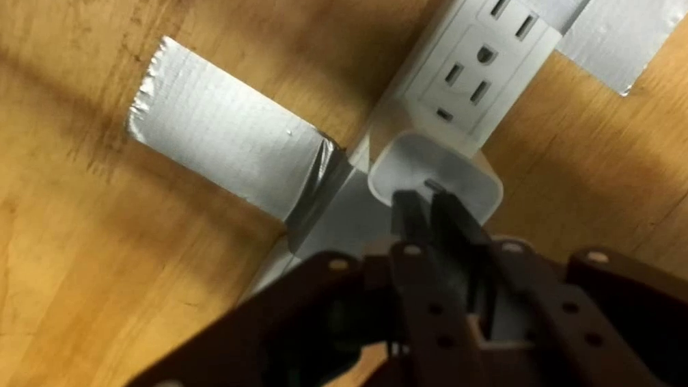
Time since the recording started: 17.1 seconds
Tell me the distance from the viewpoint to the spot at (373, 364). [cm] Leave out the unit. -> 27.4
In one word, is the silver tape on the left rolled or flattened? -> Flattened
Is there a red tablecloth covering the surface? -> No, it's bare wood
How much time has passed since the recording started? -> 17.1 seconds
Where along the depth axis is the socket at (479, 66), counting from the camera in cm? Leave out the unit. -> 19.7
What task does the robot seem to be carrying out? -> Plugging in or unplugging an adapter
